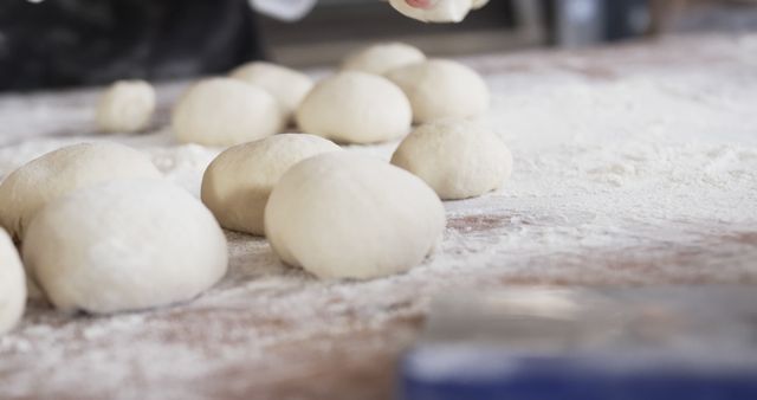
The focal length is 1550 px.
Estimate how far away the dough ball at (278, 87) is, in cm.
131.7
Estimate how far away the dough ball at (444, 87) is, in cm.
124.8
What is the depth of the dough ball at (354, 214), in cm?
84.9
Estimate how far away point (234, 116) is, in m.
1.204
